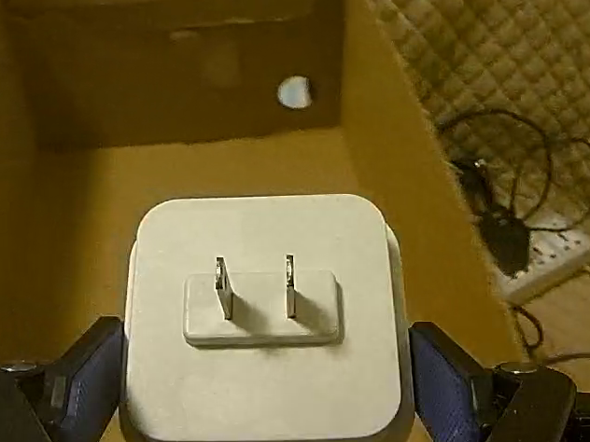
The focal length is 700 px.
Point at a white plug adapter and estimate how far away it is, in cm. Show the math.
Position in the image: (265, 320)
Endpoints: (127, 340), (405, 333)
Size in the image = sqrt((405 - 127)^2 + (340 - 333)^2) = 278 px
True size: about 5.0 cm
Depth = focal length * true size / size in the image = 700 * 5.0 / 278 = 12.6 cm
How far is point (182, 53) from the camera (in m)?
0.428
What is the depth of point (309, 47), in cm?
43.5
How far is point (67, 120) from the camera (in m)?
0.456
